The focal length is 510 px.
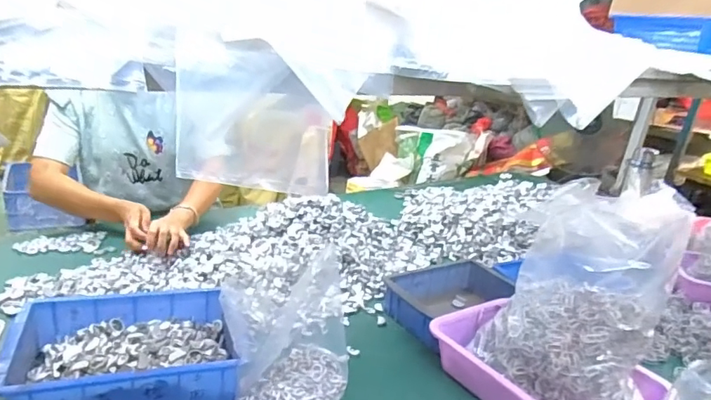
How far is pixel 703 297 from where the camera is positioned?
109.3 centimetres

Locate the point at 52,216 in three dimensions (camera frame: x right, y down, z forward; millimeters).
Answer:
(-1514, 85, 2478)

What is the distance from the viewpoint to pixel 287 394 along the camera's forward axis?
647 mm

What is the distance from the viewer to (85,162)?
119.3cm

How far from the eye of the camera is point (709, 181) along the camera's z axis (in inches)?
92.11

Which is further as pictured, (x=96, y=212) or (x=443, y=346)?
(x=96, y=212)

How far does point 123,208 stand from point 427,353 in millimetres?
703

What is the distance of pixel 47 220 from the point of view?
96.08 inches

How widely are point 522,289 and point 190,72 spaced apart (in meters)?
0.561

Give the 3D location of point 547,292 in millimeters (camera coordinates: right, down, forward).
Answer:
(276, 133, 728)

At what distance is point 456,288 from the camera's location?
41.95 inches

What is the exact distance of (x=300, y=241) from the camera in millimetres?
1028

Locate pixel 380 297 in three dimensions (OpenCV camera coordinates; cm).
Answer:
(5.0, 19.5, 99.9)

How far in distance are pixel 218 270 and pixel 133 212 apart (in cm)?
25.9

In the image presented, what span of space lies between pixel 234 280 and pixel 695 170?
236.7cm

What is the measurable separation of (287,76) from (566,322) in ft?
1.586

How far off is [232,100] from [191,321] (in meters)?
0.486

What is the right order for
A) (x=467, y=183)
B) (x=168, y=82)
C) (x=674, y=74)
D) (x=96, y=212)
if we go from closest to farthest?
(x=168, y=82)
(x=674, y=74)
(x=96, y=212)
(x=467, y=183)

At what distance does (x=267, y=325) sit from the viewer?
0.851 m

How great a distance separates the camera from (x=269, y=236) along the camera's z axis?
105.5 cm

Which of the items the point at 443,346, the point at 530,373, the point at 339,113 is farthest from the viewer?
the point at 443,346

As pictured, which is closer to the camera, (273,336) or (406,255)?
(273,336)

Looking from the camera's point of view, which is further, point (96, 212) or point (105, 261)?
point (96, 212)
